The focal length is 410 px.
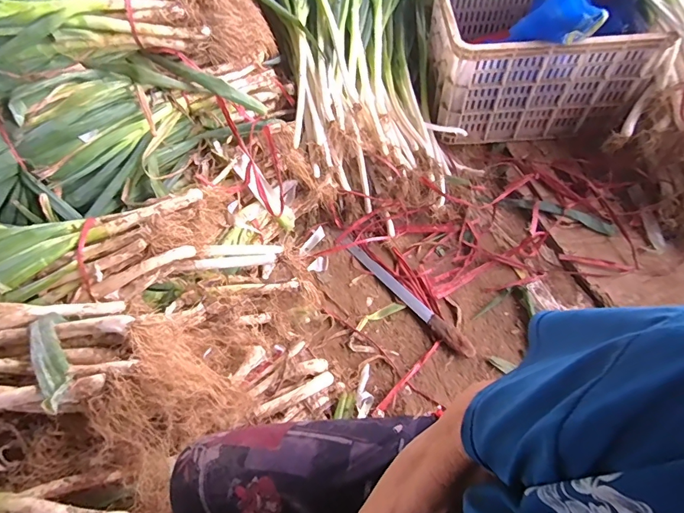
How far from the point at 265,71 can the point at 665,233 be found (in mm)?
1057

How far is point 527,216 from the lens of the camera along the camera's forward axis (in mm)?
1093

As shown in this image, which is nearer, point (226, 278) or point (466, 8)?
point (226, 278)

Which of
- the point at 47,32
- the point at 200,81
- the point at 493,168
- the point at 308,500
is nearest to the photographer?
the point at 308,500

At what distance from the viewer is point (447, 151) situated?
1.165 m

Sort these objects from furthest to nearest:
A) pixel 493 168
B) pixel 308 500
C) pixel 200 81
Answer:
1. pixel 493 168
2. pixel 200 81
3. pixel 308 500

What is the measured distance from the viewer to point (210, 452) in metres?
0.442

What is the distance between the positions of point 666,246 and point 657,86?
41.7cm

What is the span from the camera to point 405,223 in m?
1.103

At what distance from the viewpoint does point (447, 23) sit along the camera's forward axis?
3.299 ft

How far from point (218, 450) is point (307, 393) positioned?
15.38 inches

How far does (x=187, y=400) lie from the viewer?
25.53 inches

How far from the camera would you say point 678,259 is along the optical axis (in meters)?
1.007

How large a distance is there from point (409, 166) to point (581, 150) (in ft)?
1.656

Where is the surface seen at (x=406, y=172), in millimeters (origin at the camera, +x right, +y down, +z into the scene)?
(163, -214, 1051)

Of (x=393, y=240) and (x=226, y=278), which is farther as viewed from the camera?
(x=393, y=240)

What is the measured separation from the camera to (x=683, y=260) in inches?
39.69

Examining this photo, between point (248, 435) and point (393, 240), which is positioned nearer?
point (248, 435)

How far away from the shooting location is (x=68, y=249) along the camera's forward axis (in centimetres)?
72.1

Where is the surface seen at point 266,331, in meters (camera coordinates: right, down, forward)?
(-0.151, 0.152, 0.834)

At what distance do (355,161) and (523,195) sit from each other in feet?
1.508

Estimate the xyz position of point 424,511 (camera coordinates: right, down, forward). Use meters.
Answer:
(0.071, 0.221, 0.359)

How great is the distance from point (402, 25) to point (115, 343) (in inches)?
44.78
